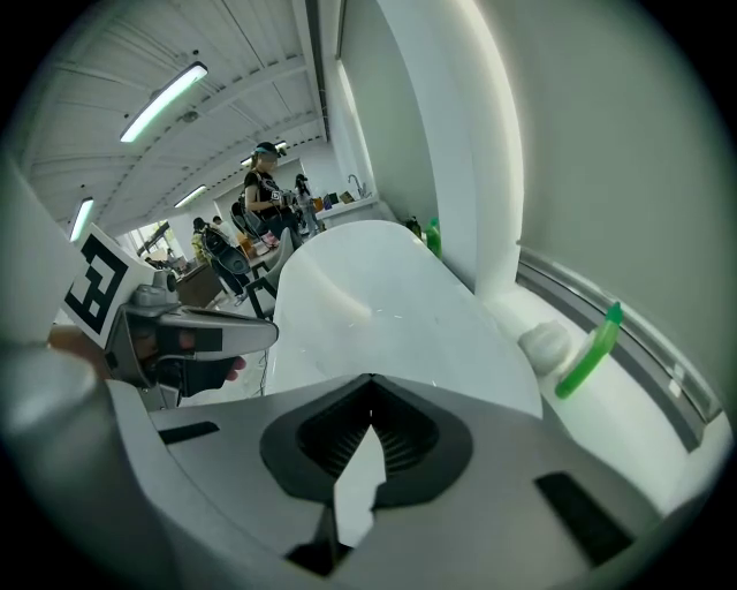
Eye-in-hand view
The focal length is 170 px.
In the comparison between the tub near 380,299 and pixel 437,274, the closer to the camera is pixel 437,274.
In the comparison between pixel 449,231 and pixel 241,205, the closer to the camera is pixel 449,231.
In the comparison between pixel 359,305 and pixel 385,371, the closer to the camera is pixel 385,371.
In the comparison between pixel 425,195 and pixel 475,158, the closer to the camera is pixel 475,158.
